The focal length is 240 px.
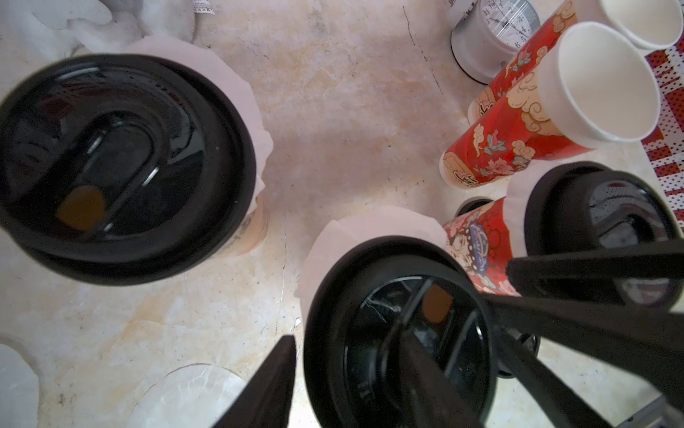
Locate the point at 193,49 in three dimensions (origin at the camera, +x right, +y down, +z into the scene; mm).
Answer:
(-76, -76, 119)

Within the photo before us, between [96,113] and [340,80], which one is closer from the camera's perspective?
[96,113]

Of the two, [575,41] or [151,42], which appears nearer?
[151,42]

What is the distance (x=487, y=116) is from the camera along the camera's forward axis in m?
0.240

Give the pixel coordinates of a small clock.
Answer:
(492,37)

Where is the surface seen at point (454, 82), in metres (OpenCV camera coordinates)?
(0.164, -0.181, 0.361)

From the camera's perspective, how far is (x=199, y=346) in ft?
0.779

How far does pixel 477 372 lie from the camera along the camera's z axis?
9.5cm

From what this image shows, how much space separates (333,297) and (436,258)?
0.049 metres

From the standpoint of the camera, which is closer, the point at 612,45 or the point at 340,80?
the point at 612,45

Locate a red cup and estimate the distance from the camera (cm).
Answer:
[477, 240], 18.1 cm

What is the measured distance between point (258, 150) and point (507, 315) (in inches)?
4.95

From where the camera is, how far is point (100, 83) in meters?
0.085

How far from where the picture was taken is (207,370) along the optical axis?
0.770ft

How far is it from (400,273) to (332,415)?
53 mm

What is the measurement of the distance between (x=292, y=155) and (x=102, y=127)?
8.28 inches

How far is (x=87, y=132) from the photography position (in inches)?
3.31

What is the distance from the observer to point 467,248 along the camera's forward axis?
19.3cm

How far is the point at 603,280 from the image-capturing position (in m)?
0.106
